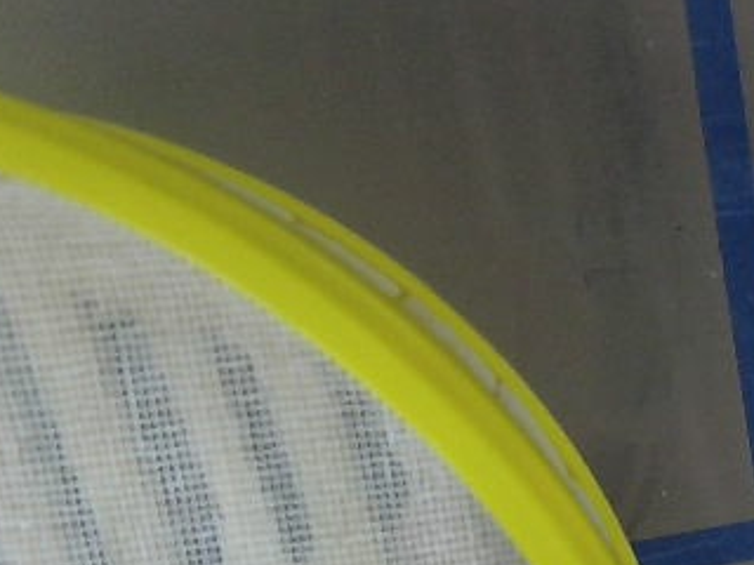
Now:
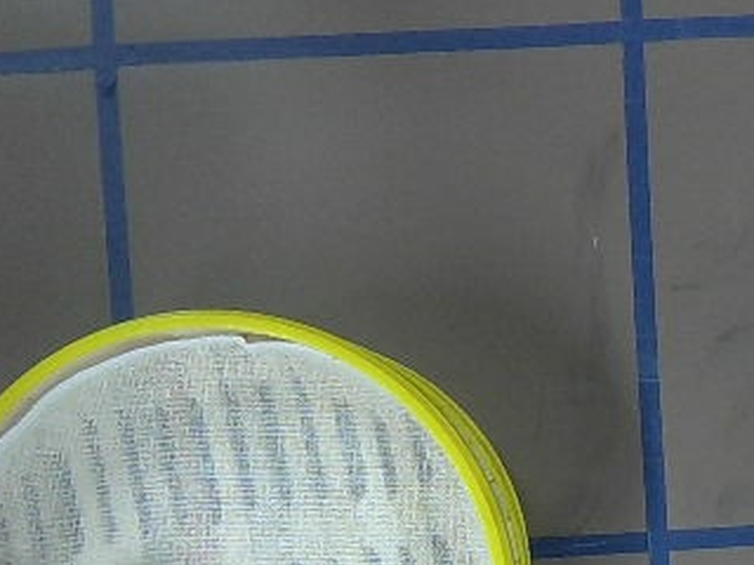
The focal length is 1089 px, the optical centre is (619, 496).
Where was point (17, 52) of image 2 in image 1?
out of view
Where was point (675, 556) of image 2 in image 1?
out of view
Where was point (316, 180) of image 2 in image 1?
out of view
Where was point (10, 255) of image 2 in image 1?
out of view
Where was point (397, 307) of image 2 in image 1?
[184, 115]
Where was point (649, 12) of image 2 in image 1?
out of view
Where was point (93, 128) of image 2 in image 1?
out of view
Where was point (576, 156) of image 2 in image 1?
out of view
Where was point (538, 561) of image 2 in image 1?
out of view
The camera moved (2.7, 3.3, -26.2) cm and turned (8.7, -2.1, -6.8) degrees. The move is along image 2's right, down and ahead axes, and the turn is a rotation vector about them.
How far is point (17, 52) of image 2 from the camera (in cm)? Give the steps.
Match in image 1: out of view, so can't triangulate
Depth by eye ≈ 49.7 cm
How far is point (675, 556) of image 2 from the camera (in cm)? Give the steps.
Match in image 1: out of view, so can't triangulate
Depth by eye ≈ 52.4 cm
